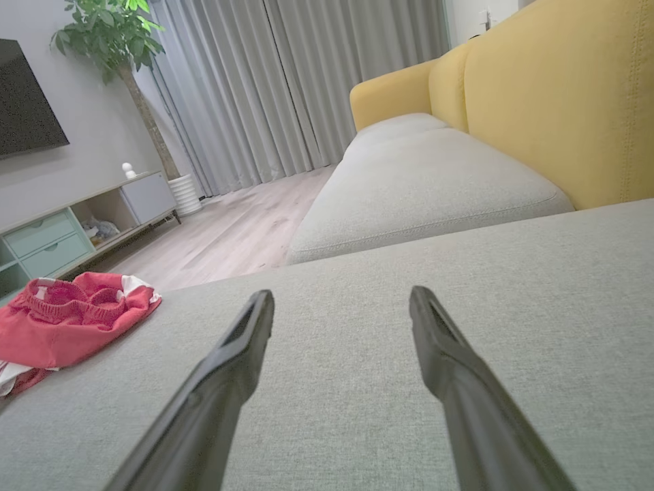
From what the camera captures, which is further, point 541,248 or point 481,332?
point 541,248

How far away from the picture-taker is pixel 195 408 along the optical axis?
0.066 meters

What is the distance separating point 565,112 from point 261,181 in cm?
374.3

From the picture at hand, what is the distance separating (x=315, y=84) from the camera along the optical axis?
11.914 feet

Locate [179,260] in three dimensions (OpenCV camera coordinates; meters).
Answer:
(-0.935, 0.096, 2.159)

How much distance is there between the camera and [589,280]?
0.272 metres

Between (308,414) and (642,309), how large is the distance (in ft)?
0.830

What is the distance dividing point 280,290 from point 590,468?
0.337 m

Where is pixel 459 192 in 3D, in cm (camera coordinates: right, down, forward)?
(25.8, -10.2, 65.7)

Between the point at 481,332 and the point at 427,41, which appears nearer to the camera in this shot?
the point at 481,332

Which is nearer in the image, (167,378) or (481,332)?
(481,332)

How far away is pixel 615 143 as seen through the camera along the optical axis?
50.4 centimetres

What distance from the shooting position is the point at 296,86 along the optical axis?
3673 mm

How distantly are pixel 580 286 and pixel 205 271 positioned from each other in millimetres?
1773

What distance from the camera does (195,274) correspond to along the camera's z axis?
1.826m

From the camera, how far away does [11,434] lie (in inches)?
12.64

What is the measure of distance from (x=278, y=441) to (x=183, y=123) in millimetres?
4382

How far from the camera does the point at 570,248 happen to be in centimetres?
32.8

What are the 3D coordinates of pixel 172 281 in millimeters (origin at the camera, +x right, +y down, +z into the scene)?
(-830, 195, 1823)

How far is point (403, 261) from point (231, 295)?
9.26 inches

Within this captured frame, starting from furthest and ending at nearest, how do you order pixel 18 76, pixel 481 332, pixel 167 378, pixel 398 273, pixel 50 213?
pixel 18 76
pixel 50 213
pixel 398 273
pixel 167 378
pixel 481 332

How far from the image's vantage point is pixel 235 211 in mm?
3050

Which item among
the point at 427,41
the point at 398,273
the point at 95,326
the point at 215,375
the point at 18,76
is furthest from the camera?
the point at 427,41
